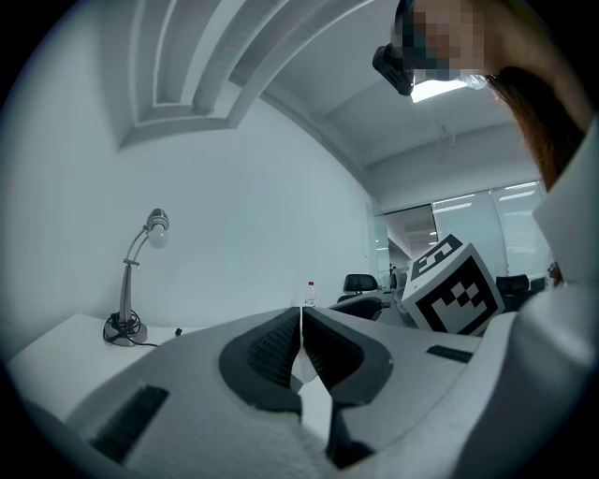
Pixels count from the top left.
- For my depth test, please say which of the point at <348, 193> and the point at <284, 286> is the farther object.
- the point at <348, 193>
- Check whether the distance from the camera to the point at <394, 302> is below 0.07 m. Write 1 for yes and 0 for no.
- 0
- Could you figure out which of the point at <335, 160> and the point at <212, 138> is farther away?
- the point at <335, 160>
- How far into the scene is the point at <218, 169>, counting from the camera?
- 0.643 m
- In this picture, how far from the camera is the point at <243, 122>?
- 0.771 m
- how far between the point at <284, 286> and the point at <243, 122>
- 1.137 m
